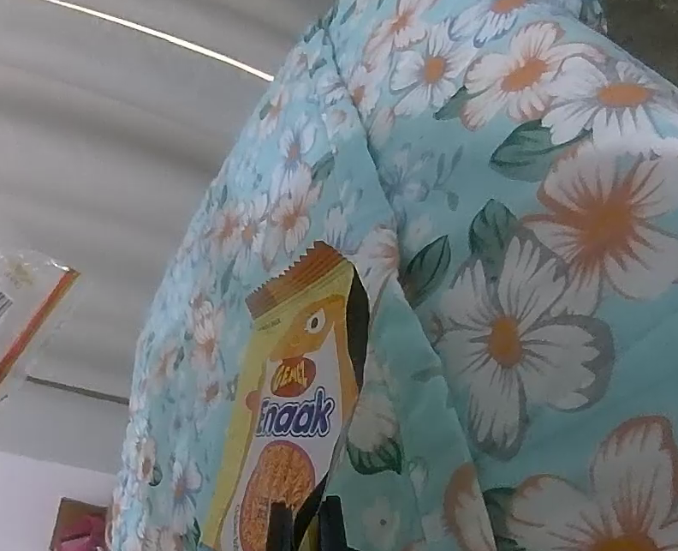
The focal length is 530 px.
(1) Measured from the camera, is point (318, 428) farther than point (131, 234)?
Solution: no
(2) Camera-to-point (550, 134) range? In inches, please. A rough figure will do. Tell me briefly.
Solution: Looks like 7 inches.
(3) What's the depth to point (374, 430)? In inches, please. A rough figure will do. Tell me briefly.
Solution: I'd estimate 7 inches.
